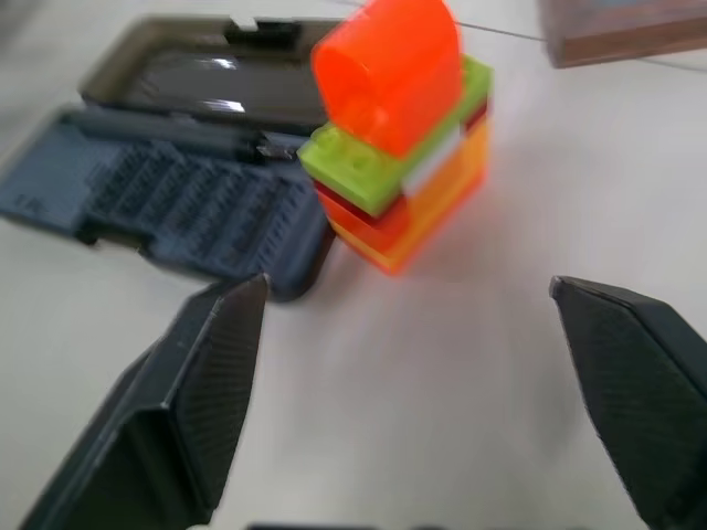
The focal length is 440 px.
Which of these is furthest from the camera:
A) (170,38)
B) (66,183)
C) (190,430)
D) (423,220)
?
(170,38)

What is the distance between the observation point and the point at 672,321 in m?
0.07

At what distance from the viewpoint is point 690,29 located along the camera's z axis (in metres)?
0.21

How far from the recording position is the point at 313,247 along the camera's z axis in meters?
0.19

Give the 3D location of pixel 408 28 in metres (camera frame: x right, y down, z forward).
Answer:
(0.017, -0.068, 0.125)

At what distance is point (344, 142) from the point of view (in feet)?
0.50

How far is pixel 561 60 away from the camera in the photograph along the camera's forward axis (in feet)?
0.73

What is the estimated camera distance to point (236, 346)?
80mm

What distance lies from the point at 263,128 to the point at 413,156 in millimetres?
116

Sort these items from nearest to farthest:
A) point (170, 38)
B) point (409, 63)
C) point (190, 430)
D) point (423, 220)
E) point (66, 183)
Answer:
1. point (190, 430)
2. point (409, 63)
3. point (423, 220)
4. point (66, 183)
5. point (170, 38)

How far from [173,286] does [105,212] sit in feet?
0.19

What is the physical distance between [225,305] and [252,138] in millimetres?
161

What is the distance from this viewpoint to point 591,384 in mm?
86

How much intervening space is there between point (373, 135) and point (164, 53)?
0.24 m

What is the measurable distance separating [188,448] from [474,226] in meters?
0.15

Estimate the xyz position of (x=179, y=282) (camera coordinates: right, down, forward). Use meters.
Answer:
(-0.079, 0.008, 0.205)

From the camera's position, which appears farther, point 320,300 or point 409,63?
point 320,300

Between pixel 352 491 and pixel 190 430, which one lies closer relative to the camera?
pixel 190 430

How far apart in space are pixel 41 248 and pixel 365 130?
0.20 m

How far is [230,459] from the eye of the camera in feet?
0.24

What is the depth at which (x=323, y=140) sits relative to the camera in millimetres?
154

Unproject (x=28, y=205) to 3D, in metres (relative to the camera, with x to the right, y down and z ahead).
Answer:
(-0.173, -0.032, 0.233)

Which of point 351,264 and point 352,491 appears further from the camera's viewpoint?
point 351,264
